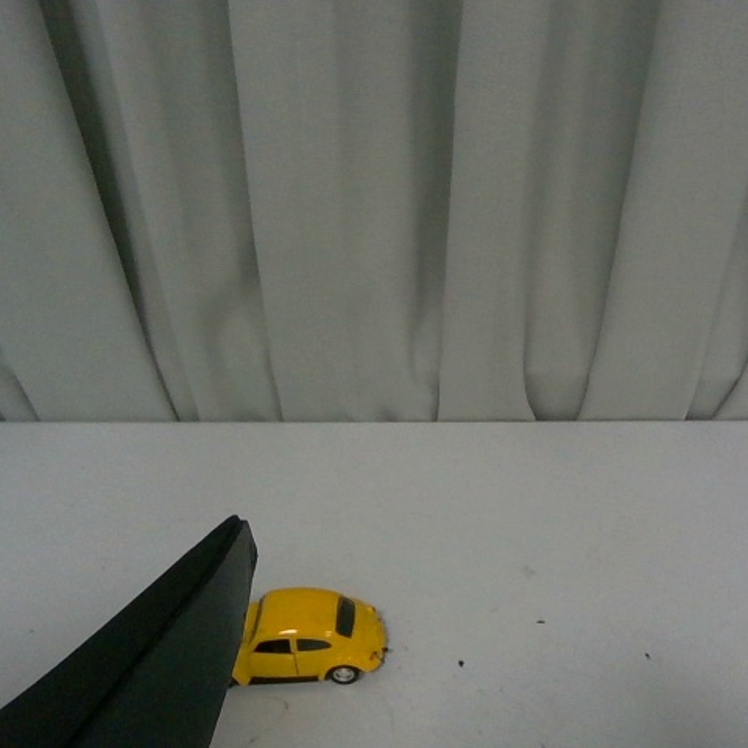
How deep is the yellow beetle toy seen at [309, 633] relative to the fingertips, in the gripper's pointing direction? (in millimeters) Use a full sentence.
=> The fingertips would come level with the yellow beetle toy seen at [309, 633] after a forward move of 147 mm.
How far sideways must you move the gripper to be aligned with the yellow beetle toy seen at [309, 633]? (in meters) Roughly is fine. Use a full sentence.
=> The left/right displacement of the yellow beetle toy seen at [309, 633] relative to the tool tip is 0.07 m left.
